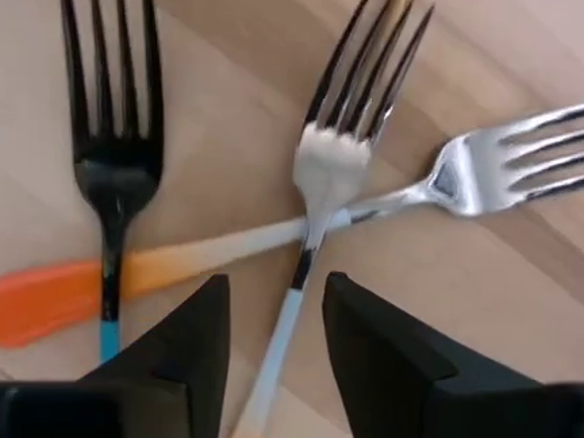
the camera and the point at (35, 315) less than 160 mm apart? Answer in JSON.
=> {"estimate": true}
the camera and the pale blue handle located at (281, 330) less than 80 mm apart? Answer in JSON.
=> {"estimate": false}
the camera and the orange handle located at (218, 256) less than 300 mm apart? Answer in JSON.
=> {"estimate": true}
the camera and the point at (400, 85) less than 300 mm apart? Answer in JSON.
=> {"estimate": true}
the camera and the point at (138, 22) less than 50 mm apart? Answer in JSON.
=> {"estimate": false}
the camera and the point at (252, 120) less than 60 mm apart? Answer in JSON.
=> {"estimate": false}
